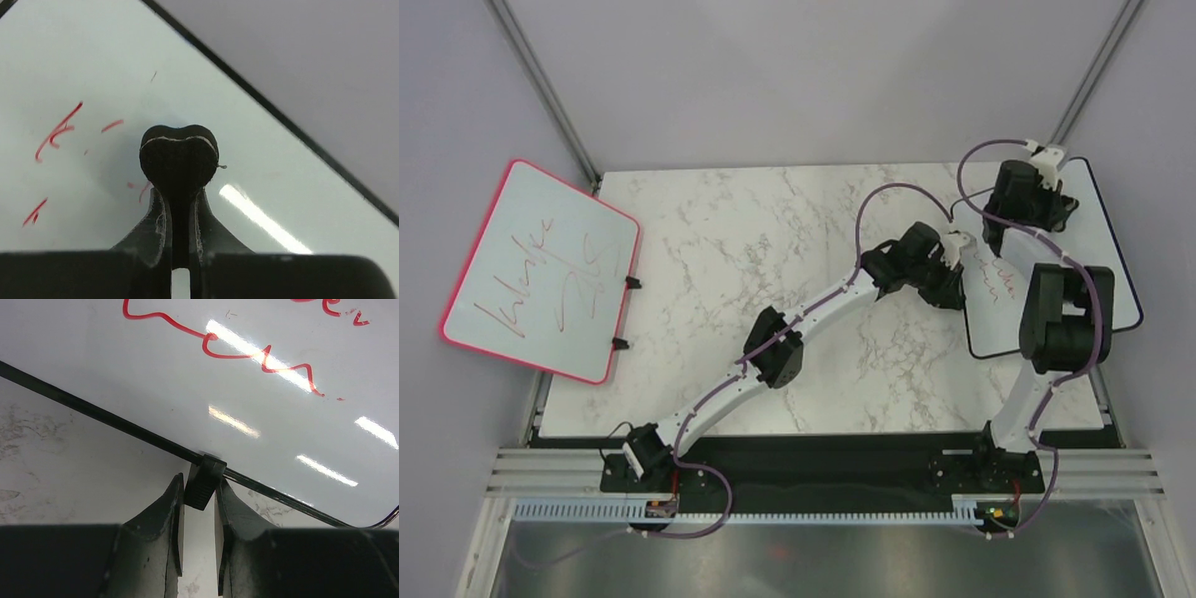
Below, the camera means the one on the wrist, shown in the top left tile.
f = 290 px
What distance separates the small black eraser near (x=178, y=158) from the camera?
124 millimetres.
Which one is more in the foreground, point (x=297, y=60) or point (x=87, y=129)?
Point (x=87, y=129).
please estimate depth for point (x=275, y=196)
164 millimetres.
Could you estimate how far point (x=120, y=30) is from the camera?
162 millimetres.
